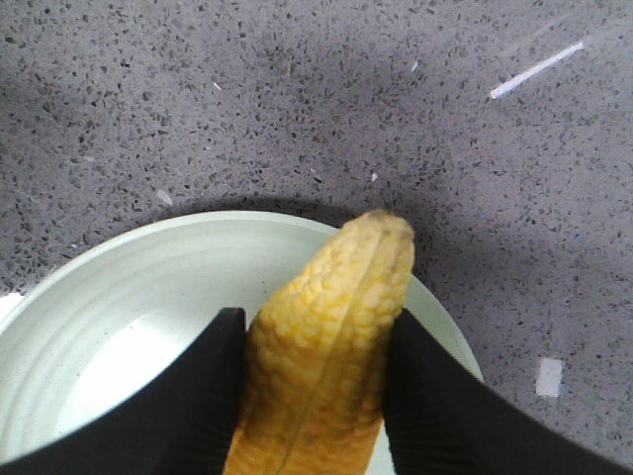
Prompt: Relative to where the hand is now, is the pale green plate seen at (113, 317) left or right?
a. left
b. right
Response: a

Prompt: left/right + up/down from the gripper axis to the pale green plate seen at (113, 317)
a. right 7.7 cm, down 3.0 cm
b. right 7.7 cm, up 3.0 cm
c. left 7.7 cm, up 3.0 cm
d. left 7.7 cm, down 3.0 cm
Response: d

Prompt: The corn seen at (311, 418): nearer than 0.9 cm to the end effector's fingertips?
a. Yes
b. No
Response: b

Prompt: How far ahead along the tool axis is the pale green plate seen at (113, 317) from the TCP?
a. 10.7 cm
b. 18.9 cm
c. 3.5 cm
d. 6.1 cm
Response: d

